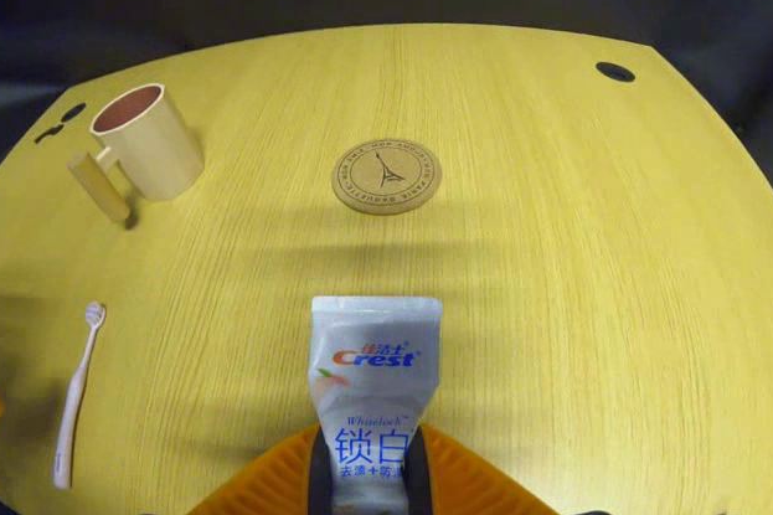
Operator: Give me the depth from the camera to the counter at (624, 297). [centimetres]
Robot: Maybe 24.4 cm.
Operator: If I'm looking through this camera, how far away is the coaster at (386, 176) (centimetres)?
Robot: Looks like 33.1 cm.
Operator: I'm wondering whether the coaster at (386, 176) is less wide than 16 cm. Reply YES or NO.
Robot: YES.
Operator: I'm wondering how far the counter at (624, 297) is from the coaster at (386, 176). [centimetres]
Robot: About 22.0 cm, straight-line.
